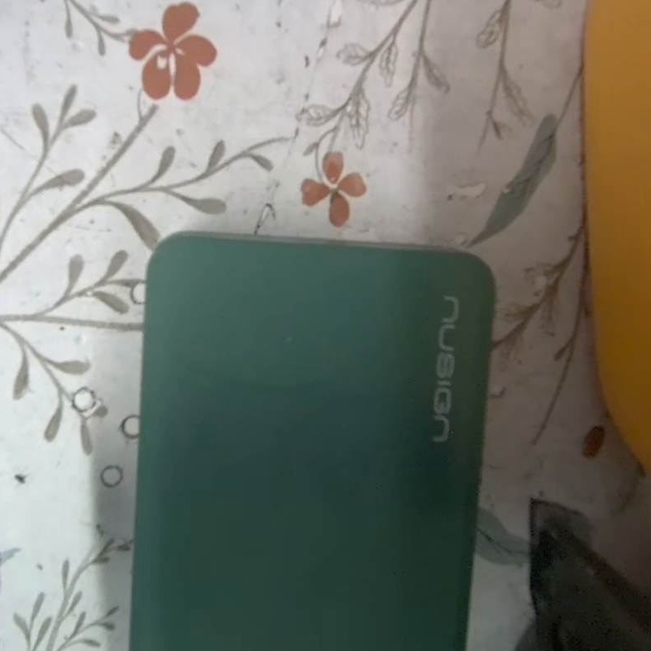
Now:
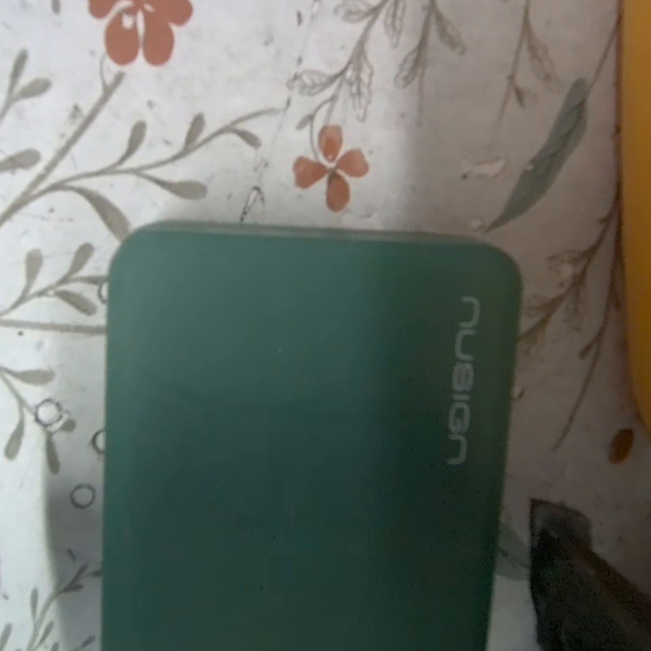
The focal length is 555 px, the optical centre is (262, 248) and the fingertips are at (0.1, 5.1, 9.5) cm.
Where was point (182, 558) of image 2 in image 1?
[204, 522]
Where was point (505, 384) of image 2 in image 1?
[481, 374]
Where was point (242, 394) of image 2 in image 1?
[257, 378]
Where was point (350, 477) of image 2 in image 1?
[349, 453]
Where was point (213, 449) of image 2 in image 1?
[231, 426]
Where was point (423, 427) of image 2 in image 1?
[413, 410]
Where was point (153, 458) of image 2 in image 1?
[180, 436]
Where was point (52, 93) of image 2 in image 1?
[96, 121]
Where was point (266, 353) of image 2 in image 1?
[277, 342]
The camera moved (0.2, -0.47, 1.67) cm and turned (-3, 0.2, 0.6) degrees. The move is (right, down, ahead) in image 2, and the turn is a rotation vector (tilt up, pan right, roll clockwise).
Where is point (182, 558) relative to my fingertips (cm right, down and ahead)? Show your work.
In image 1: (204, 522)
Lens distortion: small
Without the rotation = (204, 522) rotated by (3, -0.2, -0.6) degrees = (206, 487)
Shift in y = 487 - 558 = -71 px
Pixels from centre = 487 - 248 = 239 px
Depth = (focal length * move down - pixels from centre * move ahead) / shift = (555 * (-0.47) - 239 * 1.67) / (-71) = (-260.85 - 399.13) / (-71) = -659.98 / (-71) = 9.3 cm
Right of the camera ≈ -1.3 cm
Down from the camera ≈ 4.9 cm
From the fingertips = (right, down, depth) - fingertips = (-1.3, 4.9, 9.3) - (0.1, 5.1, 9.5) = (-1.4, -0.2, -0.2) cm
Is that point where the fingertips would close? yes
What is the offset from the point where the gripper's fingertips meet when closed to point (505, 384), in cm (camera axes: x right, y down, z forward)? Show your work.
In image 1: (481, 374)
Lens distortion: small
Without the rotation = (481, 374) rotated by (3, -0.2, -0.6) degrees = (478, 341)
Shift in y = 341 - 384 = -43 px
Pixels from centre = 341 - 248 = 93 px
Depth = (focal length * move down - pixels from centre * move ahead) / shift = (555 * (-0.47) - 93 * 1.67) / (-43) = (-260.85 - 155.31) / (-43) = -416.16 / (-43) = 9.7 cm
Right of the camera ≈ 4.2 cm
Down from the camera ≈ 2.2 cm
From the fingertips = (right, down, depth) - fingertips = (4.2, 2.2, 9.7) - (0.1, 5.1, 9.5) = (4.1, -2.9, 0.2) cm
Is that point where the fingertips would close? no
